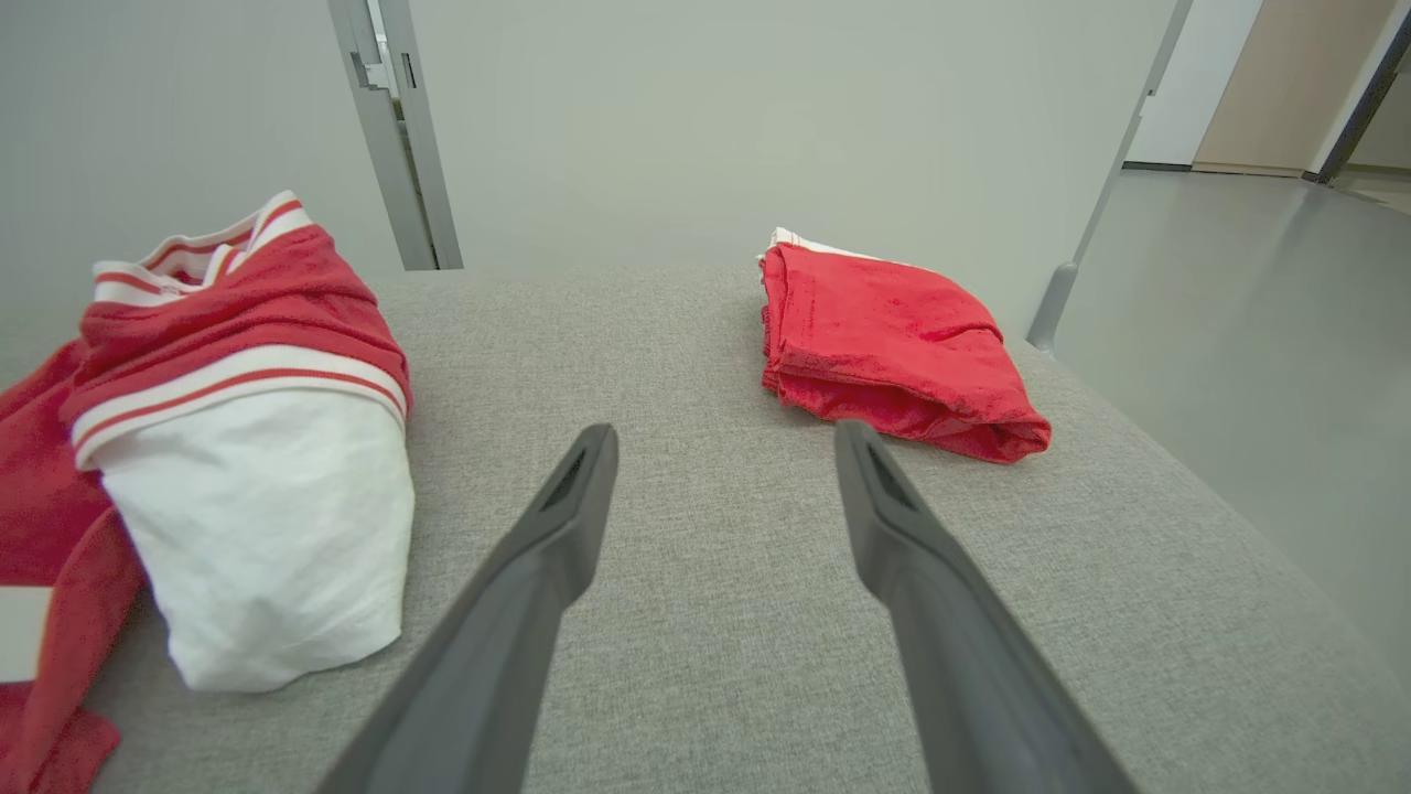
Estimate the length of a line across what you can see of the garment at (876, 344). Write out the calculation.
Real size ≈ 13.9 cm
Edges: (762, 312), (1022, 386)
Apparent size = sqrt((1022 - 762)^2 + (386 - 312)^2) = 270 px
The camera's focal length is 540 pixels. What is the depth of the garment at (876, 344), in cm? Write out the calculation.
Distance = focal length * real size / apparent size = 540 * 13.9 / 270 = 27.8 cm
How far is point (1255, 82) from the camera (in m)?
2.92
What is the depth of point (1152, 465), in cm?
29.3
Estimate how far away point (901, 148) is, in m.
0.75
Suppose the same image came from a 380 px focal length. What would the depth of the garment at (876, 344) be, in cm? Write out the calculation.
Distance = focal length * real size / apparent size = 380 * 13.9 / 270 = 19.6 cm
